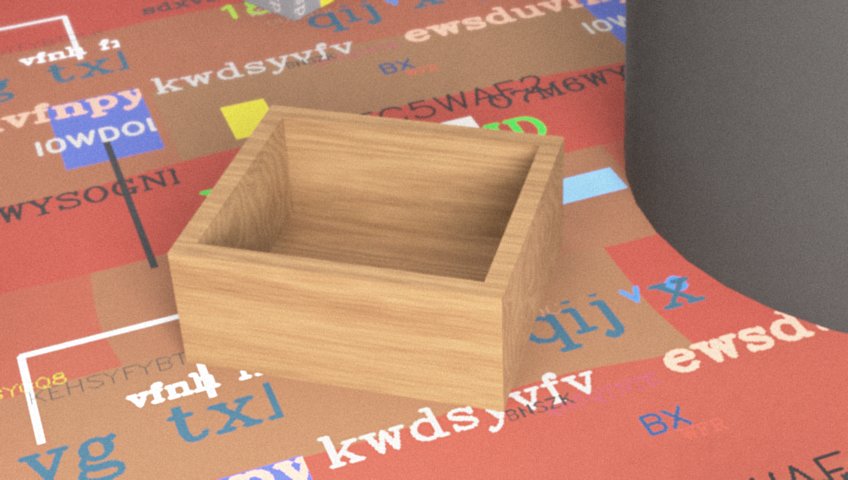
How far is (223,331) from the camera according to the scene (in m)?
0.413

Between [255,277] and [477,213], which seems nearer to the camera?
[255,277]

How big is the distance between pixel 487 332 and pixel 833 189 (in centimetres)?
10.1

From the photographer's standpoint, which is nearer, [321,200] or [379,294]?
[379,294]

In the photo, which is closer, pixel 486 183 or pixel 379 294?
pixel 379 294

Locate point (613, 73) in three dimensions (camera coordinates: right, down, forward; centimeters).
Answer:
(7.0, -6.1, 54.9)

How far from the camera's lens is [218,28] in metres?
0.592

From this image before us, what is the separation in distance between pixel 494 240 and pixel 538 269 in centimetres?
3.7

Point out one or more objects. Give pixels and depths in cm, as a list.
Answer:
- tray [378,221]: 47.1 cm

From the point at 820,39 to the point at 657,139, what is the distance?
80 millimetres

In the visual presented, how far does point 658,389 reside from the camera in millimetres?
406

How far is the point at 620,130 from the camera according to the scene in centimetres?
51.6

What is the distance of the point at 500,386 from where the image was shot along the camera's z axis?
396 mm

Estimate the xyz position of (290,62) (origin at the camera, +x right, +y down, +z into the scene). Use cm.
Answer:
(-5.1, -6.8, 56.6)

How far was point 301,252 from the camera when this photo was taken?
460 mm

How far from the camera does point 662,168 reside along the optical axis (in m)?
0.449

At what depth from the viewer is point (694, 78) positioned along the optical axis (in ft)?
1.365

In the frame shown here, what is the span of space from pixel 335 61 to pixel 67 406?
0.203m
